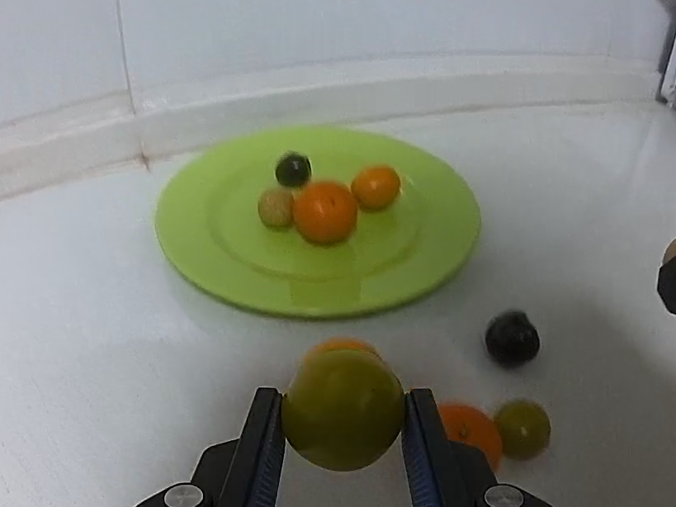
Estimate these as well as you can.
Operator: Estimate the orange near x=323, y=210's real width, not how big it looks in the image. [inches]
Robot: About 1.5 in.
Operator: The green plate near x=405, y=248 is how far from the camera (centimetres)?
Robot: Roughly 31.9 cm from the viewpoint.
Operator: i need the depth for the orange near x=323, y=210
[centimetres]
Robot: Somewhere near 30.3 cm.
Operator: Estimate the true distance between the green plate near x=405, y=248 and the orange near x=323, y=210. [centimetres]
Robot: Close to 5.8 cm.
